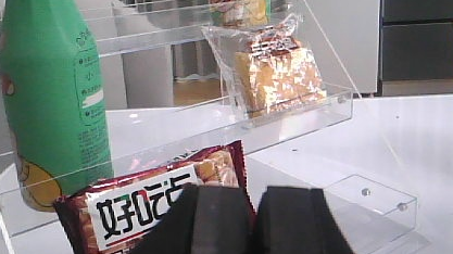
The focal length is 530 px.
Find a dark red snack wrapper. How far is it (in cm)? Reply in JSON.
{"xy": [109, 215], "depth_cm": 34.0}
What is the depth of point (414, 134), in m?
0.764
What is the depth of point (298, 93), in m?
0.517
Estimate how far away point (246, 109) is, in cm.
49.1
